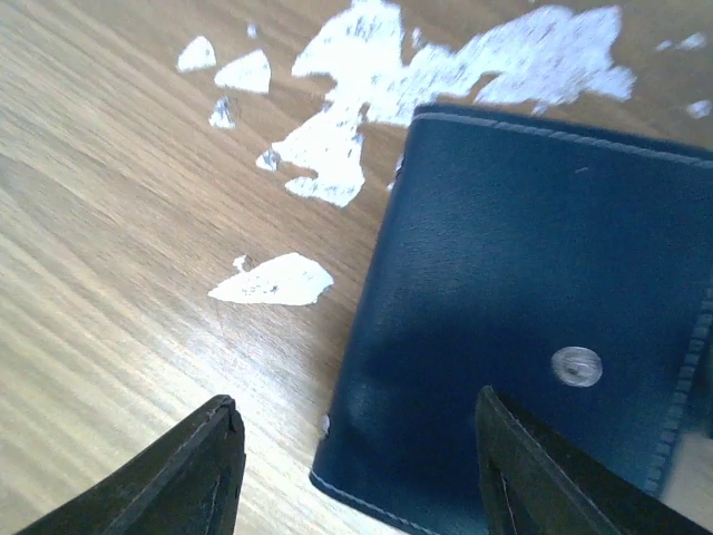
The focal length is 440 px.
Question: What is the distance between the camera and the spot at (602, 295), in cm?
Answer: 9.4

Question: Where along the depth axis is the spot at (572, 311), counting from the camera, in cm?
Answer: 9.5

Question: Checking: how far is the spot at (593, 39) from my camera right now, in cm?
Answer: 12.0

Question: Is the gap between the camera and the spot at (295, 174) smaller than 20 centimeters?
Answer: yes

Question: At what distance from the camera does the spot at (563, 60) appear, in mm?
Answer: 121

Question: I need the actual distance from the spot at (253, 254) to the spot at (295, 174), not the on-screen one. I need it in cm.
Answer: 2.7

